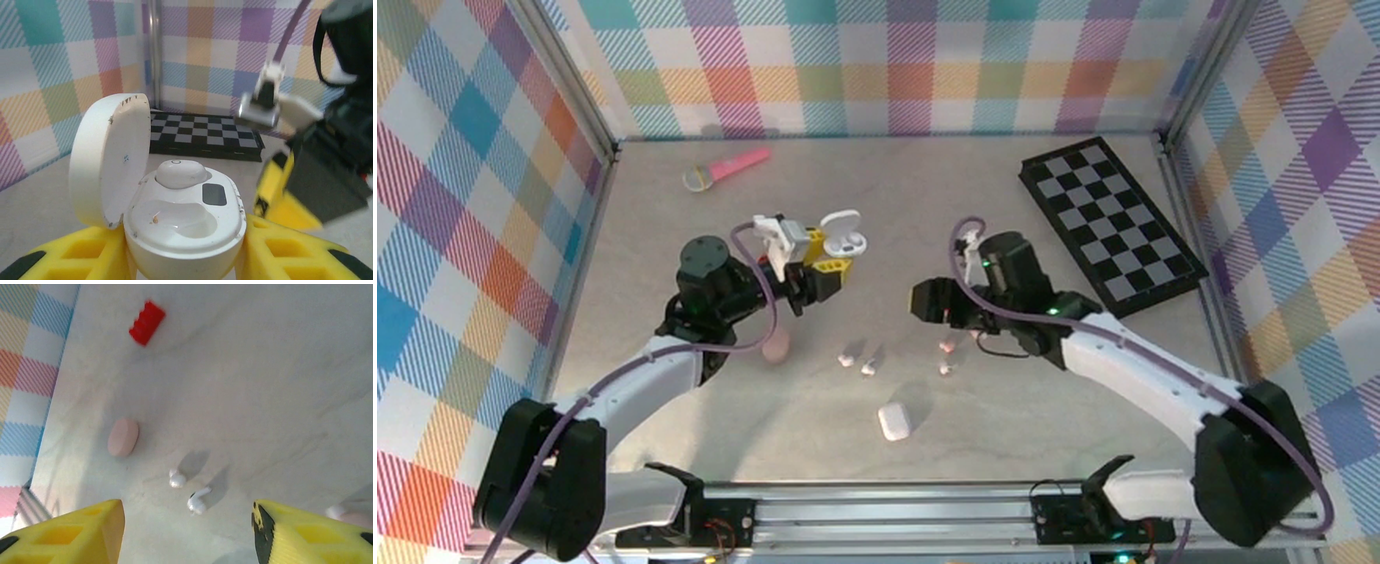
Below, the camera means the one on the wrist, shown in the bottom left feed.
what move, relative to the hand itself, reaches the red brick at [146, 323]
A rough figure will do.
Head 6 cm left, 6 cm up and 32 cm forward.
